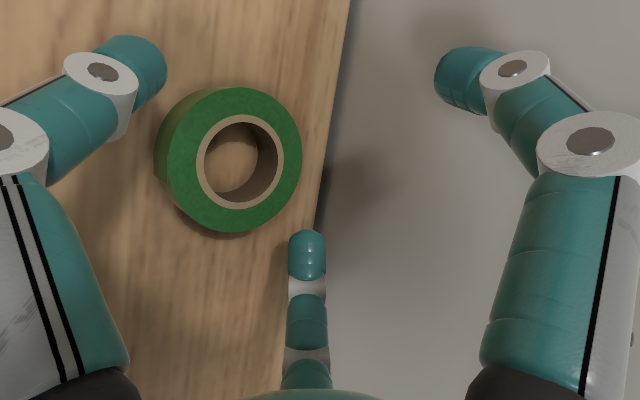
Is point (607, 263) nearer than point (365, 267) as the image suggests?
Yes

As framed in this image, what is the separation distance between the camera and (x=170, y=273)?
0.165 meters

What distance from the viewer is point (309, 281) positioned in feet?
0.520

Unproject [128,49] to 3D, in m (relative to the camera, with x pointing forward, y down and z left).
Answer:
(0.098, -0.041, 0.052)

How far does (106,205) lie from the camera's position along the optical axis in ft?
0.464

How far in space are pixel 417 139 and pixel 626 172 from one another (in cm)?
10.6

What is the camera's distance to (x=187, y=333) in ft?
0.585

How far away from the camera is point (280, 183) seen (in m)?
0.167

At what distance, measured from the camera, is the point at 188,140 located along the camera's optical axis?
0.447 ft

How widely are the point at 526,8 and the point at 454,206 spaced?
3.03 inches

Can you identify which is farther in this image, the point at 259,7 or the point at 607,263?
the point at 259,7

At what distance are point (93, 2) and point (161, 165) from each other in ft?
0.194

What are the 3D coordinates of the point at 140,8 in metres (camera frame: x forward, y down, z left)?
(0.132, -0.071, 0.066)

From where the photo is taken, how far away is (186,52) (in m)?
0.146

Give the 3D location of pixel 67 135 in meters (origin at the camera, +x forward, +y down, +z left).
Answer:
(0.073, -0.013, 0.052)

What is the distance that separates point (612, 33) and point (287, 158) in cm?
12.3

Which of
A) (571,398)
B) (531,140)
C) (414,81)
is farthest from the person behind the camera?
(414,81)

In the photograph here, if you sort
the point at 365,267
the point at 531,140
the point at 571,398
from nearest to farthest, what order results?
the point at 571,398 < the point at 531,140 < the point at 365,267

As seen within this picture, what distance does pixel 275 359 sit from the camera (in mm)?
221

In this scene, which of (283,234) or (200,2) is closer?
(200,2)

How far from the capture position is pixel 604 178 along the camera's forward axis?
2.43 inches

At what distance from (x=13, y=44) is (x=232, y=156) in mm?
84
